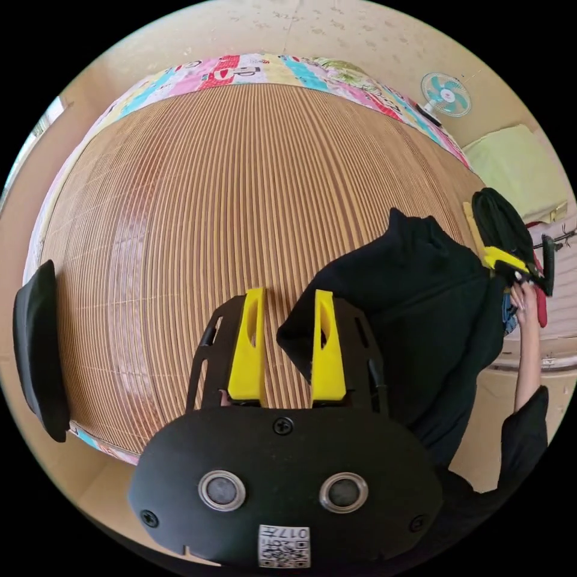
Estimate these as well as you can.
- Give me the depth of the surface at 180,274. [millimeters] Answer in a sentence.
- The depth of the surface at 180,274 is 229mm.
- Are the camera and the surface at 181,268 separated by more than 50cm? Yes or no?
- no
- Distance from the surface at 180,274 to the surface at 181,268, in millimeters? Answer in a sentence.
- From the surface at 181,268 to the surface at 180,274 it is 11mm.
